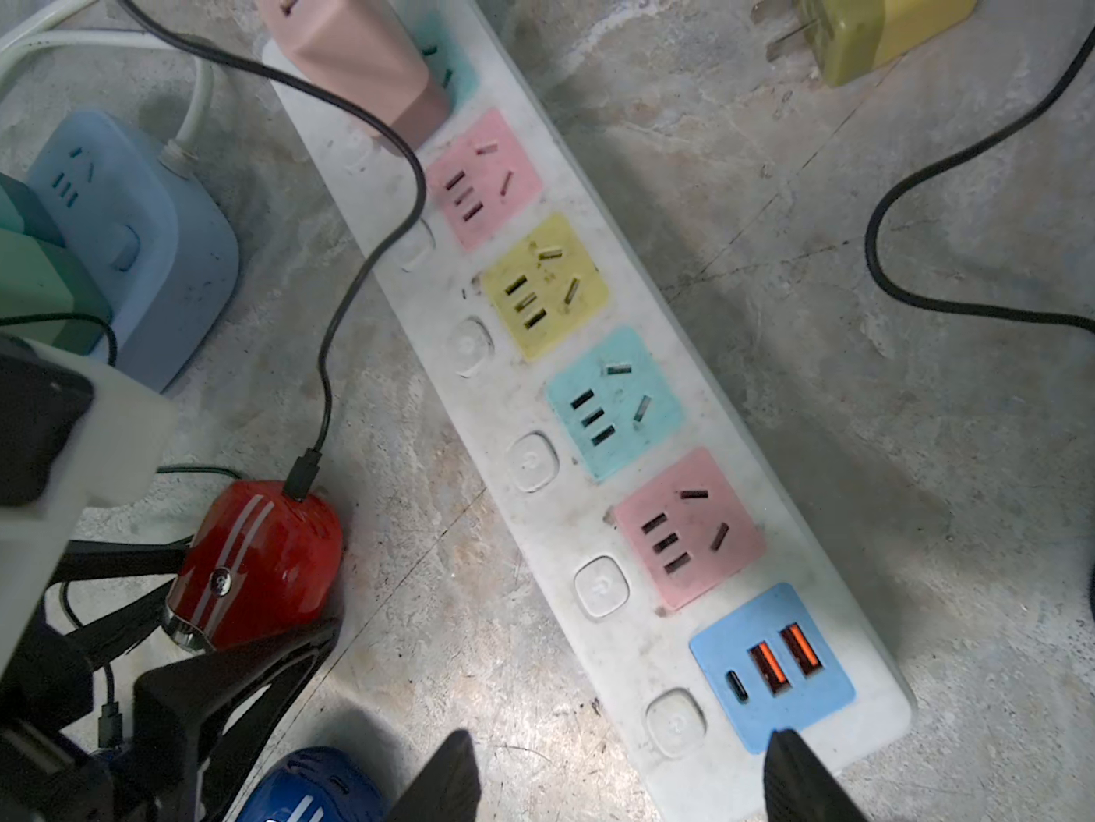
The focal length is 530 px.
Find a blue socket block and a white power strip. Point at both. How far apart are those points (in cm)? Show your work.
Blue socket block: pixel (767, 660), depth ≈ 14.9 cm
White power strip: pixel (595, 420), depth ≈ 16.4 cm
Difference in the image plane ≈ 8.1 cm
Depth difference = 16.4 - 14.9 = 1.5 cm
Total distance = sqrt(difference in the image plane^2 + depth difference^2) = sqrt(8.1^2 + 1.5^2) = 8.2 cm
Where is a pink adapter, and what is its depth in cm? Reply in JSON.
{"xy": [346, 40], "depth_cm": 14.6}
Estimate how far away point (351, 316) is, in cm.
21.9
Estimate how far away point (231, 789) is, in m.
0.18
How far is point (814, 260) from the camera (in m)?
0.18
